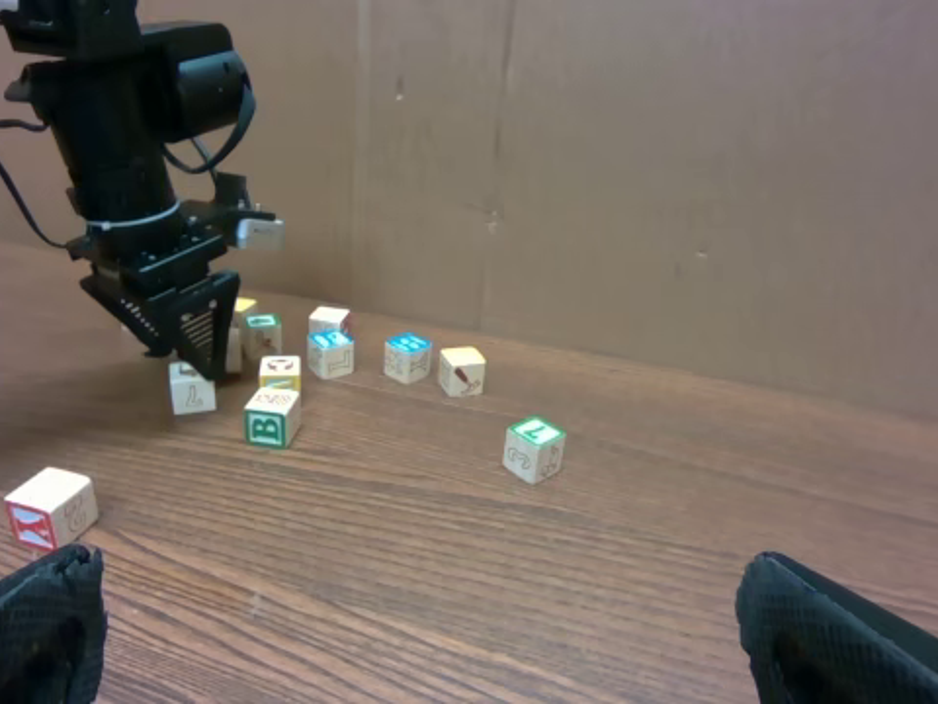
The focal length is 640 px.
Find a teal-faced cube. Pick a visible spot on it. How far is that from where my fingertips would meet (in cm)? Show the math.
Where the fingertips would meet: pixel (434, 582), depth ≈ 9.5 cm
Teal-faced cube: pixel (409, 351), depth ≈ 53.0 cm
Forward = object depth − fingertip depth = 53.0 − 9.5 = 43.5 cm
Right of the fingertips ≈ -2.2 cm
Down from the fingertips ≈ -3.4 cm
Distance = √(forward² + right² + down²) = √(43.5² + (-2.2)² + (-3.4)²) = 43.7 cm
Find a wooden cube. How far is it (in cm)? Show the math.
Position in the image: (274, 409)
Edge pixels: (273, 390), (273, 448)
Apparent span = 448 − 390 = 58 px
Actual span ≈ 4.1 cm
Distance = focal length × actual span ÷ apparent span = 640 × 4.1 ÷ 58 = 45.2 cm
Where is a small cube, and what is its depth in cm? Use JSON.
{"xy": [53, 507], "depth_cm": 33.0}
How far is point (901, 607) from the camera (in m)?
0.347
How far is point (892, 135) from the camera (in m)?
0.481
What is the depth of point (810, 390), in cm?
57.2
